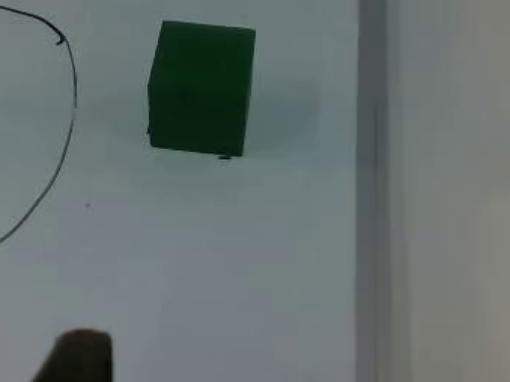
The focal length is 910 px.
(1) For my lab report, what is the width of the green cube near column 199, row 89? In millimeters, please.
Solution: 49 millimeters
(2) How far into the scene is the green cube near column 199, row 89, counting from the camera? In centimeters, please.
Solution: 44.6 centimeters
